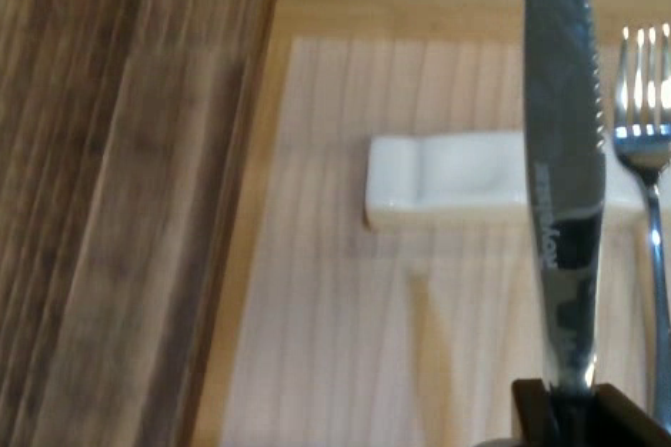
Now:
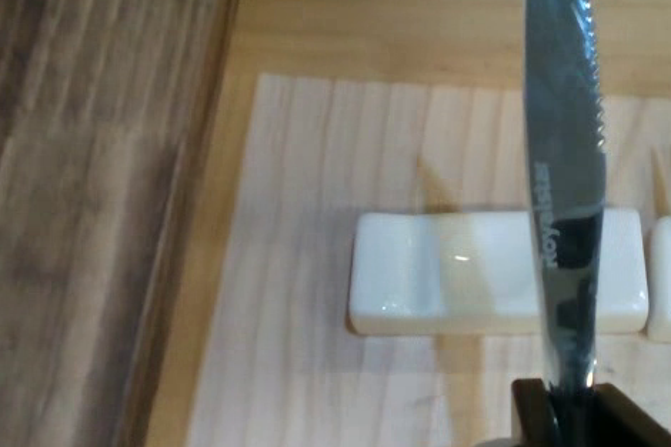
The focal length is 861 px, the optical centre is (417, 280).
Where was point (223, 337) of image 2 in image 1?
[268, 233]
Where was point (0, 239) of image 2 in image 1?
[125, 124]
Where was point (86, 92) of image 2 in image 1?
[180, 26]
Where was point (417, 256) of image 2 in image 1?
[416, 165]
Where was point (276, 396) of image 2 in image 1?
[310, 274]
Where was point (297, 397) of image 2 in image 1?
[326, 275]
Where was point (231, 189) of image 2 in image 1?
[272, 123]
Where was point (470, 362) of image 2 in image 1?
[457, 245]
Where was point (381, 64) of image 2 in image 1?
[388, 25]
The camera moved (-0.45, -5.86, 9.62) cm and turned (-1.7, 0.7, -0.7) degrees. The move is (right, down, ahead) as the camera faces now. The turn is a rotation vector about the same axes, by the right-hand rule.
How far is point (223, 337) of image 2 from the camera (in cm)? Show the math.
Match in image 1: (268, 233)
Lens distortion: small
With the camera's turn undone = (268, 233) rotated by (1.7, -0.7, 0.7) degrees = (258, 205)
Parallax in y = 205 − 337 = -132 px
Pixels from centre = 205 − 280 = -75 px
Depth = (focal length × move down − pixels from centre × move ahead) / parallax = (861 × (-5.86) − (-75) × 9.62) / (-132) = (-5045.46 − (-721.5)) / (-132) = -4323.96 / (-132) = 32.8 cm
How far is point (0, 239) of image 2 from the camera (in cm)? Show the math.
Match in image 1: (125, 124)
Lens distortion: small
With the camera's turn undone = (125, 124) rotated by (1.7, -0.7, 0.7) degrees = (114, 93)
Parallax in y = 93 − 239 = -146 px
Pixels from centre = 93 − 280 = -187 px
Depth = (focal length × move down − pixels from centre × move ahead) / parallax = (861 × (-5.86) − (-187) × 9.62) / (-146) = (-5045.46 − (-1798.94)) / (-146) = -3246.52 / (-146) = 22.2 cm
